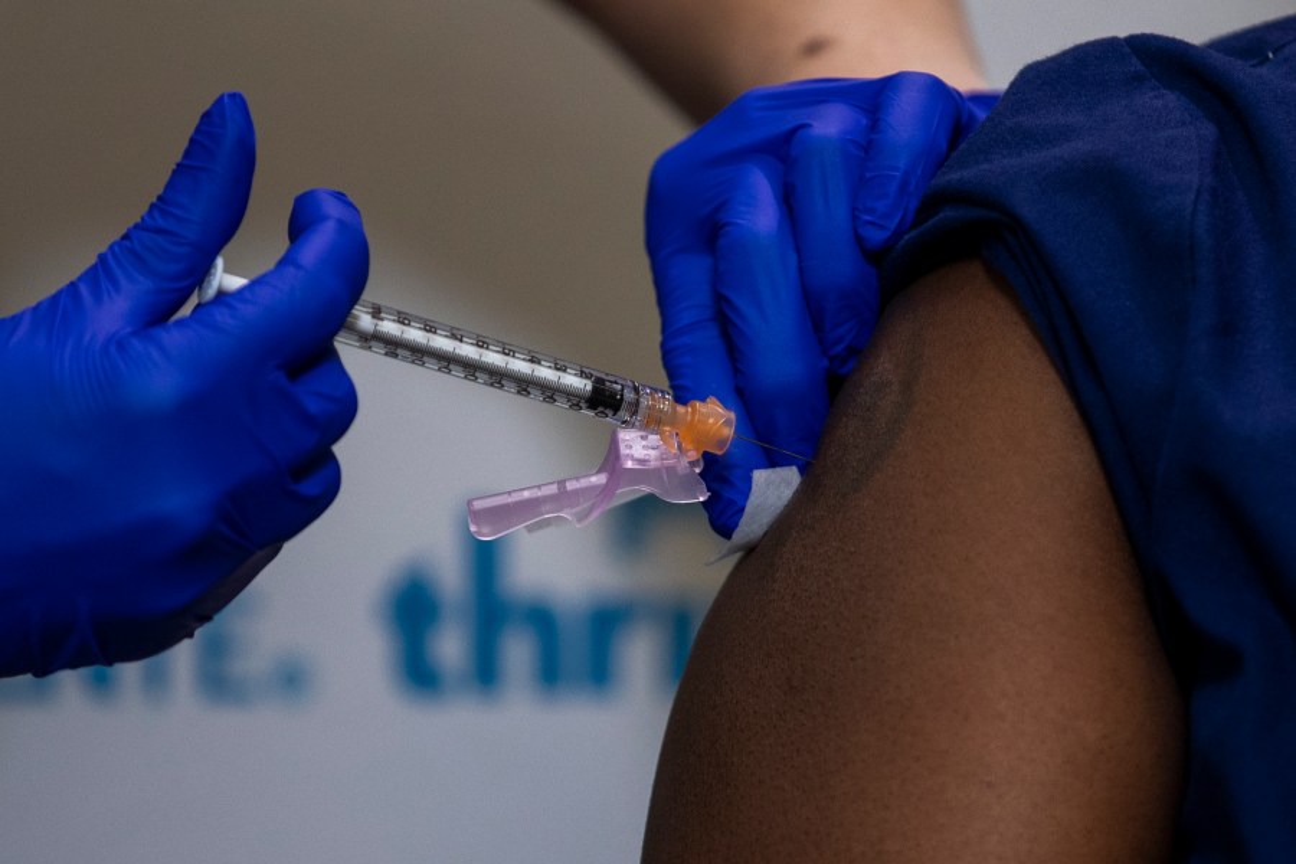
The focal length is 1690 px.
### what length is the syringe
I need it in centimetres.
about 10.6 centimeters

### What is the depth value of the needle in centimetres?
about 32.0 centimeters

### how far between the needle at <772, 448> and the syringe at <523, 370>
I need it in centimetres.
about 5.1 centimeters

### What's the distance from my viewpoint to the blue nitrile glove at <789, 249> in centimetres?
about 34.3 centimeters

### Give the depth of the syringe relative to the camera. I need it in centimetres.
about 32.7 centimeters

